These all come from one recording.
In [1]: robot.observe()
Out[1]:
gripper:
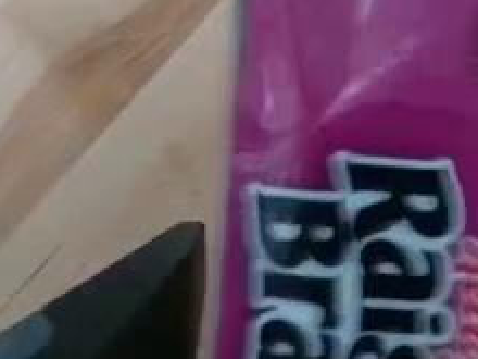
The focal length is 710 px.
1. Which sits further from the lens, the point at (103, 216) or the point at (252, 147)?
Seen from the camera, of the point at (252, 147) and the point at (103, 216) the further one is the point at (103, 216).
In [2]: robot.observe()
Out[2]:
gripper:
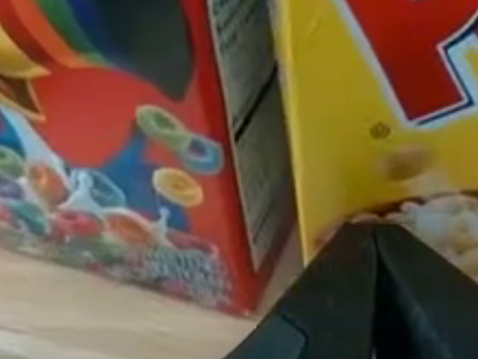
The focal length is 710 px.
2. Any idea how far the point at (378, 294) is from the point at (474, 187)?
The straight-line distance between the point at (378, 294) and the point at (474, 187) is 2.5 centimeters.
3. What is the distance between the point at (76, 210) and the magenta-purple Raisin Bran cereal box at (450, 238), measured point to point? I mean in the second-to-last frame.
Measured in 3D, the distance from the point at (76, 210) to the magenta-purple Raisin Bran cereal box at (450, 238) is 14.0 centimeters.
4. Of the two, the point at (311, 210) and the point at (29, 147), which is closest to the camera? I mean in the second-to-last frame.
Comparing the point at (311, 210) with the point at (29, 147), the nearer to the camera is the point at (311, 210).
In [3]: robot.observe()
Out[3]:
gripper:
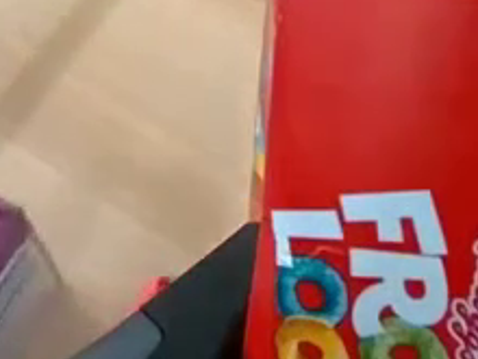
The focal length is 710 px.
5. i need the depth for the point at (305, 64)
In this image, the depth of the point at (305, 64) is roughly 6.1 centimeters.
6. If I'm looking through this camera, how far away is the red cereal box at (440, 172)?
Measured from the camera, the red cereal box at (440, 172) is 6.0 centimeters away.
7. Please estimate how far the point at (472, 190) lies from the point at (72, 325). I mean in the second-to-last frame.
The estimated distance from the point at (72, 325) to the point at (472, 190) is 8.2 centimeters.
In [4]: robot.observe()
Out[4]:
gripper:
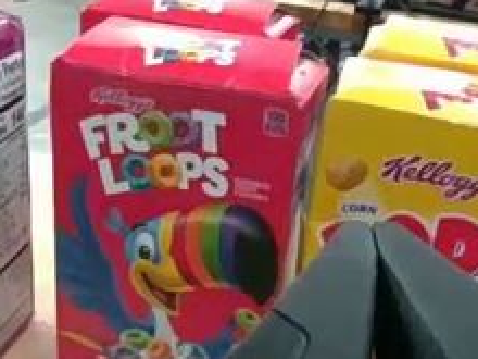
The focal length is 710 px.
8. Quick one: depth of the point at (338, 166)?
Measured from the camera, the point at (338, 166) is 19.9 centimeters away.
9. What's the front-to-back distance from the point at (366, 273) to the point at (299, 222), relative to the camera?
Along the optical axis, the point at (299, 222) lies beyond the point at (366, 273) by 12.5 centimeters.
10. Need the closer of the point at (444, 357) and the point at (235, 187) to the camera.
Between the point at (444, 357) and the point at (235, 187), the lens is nearest to the point at (444, 357).
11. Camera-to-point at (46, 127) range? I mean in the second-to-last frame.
The camera depth at the point at (46, 127) is 27.2 centimeters.
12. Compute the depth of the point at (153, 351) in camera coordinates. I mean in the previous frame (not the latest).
The camera sees the point at (153, 351) at a depth of 6.7 centimeters.
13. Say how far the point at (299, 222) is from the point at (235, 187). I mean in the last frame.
As the crow flies, the point at (299, 222) to the point at (235, 187) is 2.3 centimeters.
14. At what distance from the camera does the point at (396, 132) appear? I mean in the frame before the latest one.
From the lens, the point at (396, 132) is about 6.0 centimeters away.
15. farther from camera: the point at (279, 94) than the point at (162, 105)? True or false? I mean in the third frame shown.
false
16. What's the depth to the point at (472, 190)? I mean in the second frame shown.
The camera sees the point at (472, 190) at a depth of 9.9 centimeters.
